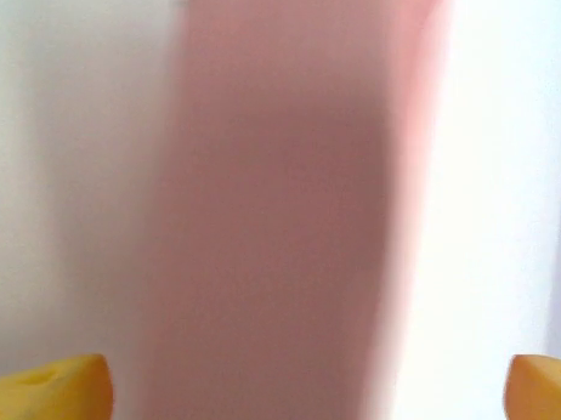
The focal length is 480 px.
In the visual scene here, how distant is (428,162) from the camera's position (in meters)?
0.256

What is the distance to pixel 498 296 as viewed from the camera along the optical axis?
366 millimetres

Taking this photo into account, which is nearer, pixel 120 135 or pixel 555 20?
pixel 120 135

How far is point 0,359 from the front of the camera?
12.4 centimetres

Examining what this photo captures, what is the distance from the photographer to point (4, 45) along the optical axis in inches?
4.40

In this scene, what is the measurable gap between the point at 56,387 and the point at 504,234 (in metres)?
0.344

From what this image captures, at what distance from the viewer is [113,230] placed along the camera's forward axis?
0.139 metres

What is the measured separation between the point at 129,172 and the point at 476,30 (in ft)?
0.749

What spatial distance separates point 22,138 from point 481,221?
0.940ft

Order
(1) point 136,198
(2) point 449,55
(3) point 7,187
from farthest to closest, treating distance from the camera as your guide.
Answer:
1. (2) point 449,55
2. (1) point 136,198
3. (3) point 7,187

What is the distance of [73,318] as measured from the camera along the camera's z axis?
13.5 centimetres

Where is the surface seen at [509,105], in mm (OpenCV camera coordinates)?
(161, -74, 321)

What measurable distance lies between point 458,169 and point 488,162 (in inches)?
1.76

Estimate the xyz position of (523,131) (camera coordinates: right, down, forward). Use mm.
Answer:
(186, -60, 348)

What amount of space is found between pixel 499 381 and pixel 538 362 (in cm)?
36.8

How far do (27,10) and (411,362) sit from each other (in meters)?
0.258

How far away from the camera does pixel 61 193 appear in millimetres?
127

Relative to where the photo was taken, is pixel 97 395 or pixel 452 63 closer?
pixel 97 395

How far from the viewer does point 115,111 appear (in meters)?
0.133

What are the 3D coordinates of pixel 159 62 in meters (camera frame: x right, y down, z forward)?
(-0.035, -0.043, 0.139)

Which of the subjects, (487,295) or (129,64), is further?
(487,295)

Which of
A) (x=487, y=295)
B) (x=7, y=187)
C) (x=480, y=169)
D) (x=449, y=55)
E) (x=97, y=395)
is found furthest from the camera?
(x=487, y=295)

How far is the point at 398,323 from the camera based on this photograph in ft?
0.863
